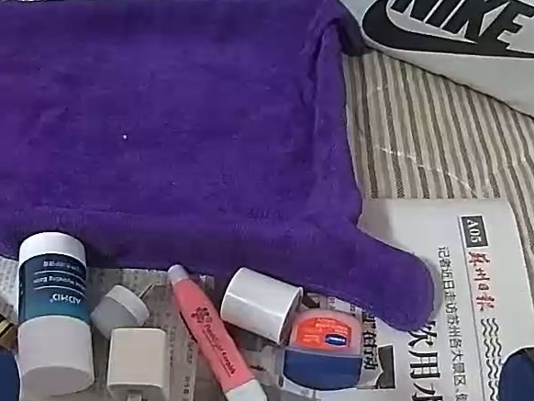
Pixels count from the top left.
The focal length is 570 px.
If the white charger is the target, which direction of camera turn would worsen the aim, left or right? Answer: Right.
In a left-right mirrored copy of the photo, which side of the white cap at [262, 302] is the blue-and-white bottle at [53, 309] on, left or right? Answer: Right.
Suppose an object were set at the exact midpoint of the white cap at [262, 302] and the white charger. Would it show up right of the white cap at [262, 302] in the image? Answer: No.
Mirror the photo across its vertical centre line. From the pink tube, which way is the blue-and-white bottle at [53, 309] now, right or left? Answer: Right.
